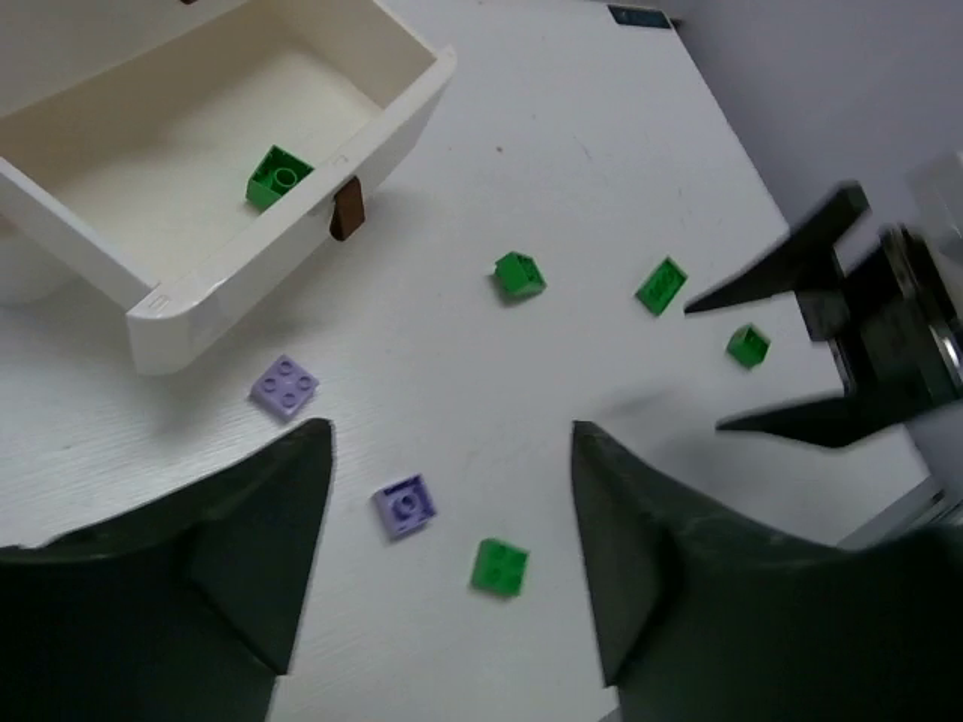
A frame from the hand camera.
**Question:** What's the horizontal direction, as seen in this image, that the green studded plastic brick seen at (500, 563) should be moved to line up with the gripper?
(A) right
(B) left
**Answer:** B

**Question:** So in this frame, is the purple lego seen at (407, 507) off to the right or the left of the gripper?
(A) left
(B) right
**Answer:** A

